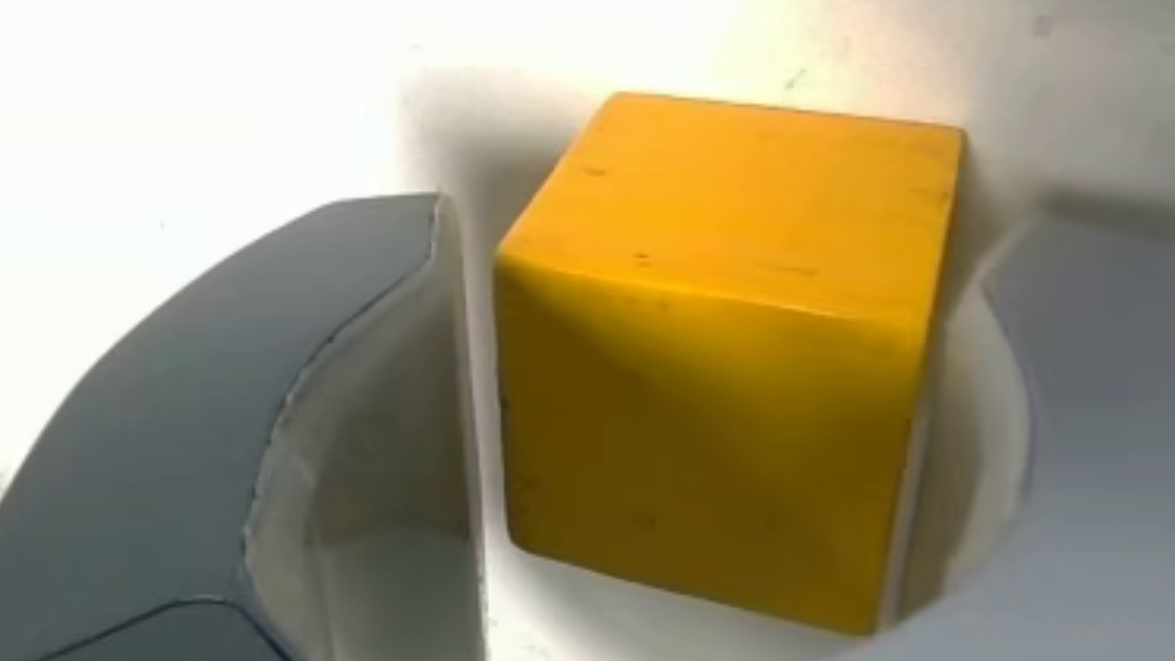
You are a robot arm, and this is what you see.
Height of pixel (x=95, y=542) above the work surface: 9.0 centimeters
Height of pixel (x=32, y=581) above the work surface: 9.4 centimeters
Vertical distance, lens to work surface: 13.5 centimeters
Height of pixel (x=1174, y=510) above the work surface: 7.0 centimeters
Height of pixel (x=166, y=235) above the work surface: 0.0 centimeters
